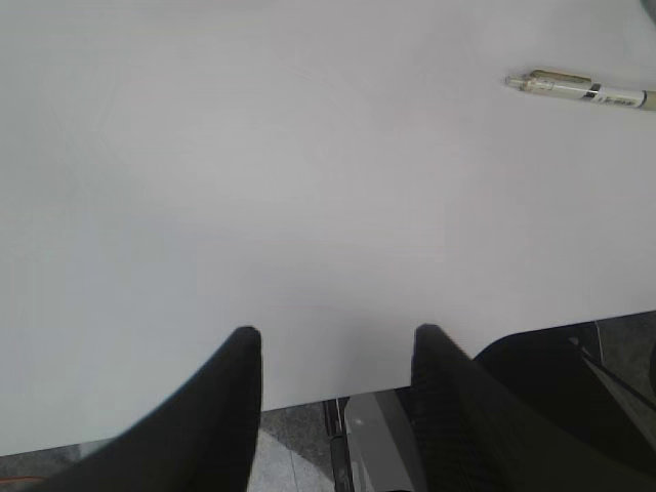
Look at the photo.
### Distance from the end of the fingers to the cream pen near column 584, row 90, please. Use cm. Return JSON.
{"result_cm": 30.9}

